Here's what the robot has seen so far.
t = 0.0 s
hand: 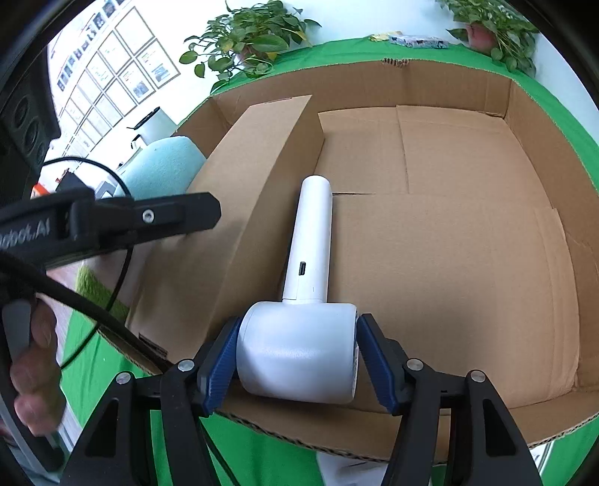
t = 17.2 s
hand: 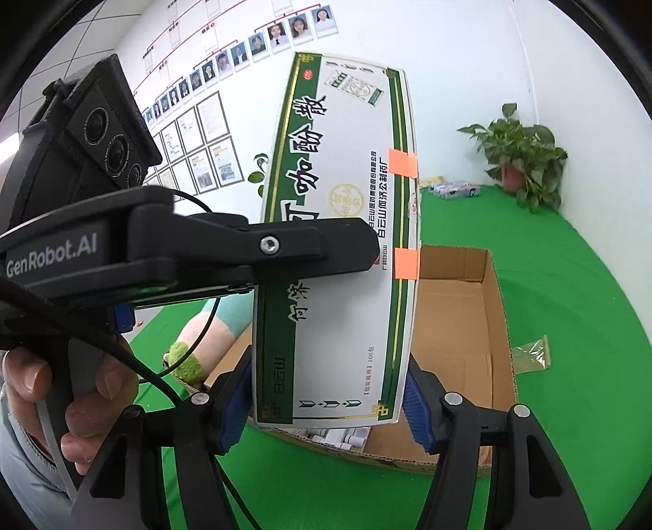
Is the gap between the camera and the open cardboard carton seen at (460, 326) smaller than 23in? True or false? true
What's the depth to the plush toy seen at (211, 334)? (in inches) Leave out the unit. 13.8
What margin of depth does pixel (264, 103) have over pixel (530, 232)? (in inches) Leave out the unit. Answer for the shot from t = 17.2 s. 20.9
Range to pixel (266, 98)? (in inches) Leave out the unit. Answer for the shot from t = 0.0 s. 9.5
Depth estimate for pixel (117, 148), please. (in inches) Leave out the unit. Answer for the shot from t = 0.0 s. 57.6
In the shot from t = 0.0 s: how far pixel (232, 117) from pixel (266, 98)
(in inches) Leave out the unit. 2.5
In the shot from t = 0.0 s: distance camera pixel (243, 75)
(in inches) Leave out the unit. 23.4
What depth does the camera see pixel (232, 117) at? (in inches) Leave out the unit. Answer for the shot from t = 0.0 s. 10.9
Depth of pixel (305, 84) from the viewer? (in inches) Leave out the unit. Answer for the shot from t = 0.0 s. 8.5
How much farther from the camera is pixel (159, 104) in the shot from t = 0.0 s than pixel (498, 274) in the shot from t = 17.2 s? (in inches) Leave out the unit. 22.8
